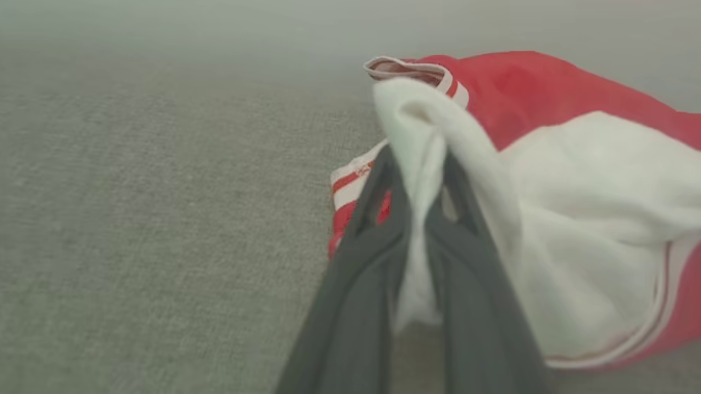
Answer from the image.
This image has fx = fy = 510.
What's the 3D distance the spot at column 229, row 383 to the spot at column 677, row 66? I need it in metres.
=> around 0.440 m
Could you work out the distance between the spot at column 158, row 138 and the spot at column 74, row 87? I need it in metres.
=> around 0.060 m
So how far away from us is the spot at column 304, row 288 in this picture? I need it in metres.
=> around 0.199 m
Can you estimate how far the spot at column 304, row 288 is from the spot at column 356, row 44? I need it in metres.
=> around 0.305 m
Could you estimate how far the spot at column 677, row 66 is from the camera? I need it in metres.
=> around 0.408 m
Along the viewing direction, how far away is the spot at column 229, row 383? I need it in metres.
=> around 0.174 m
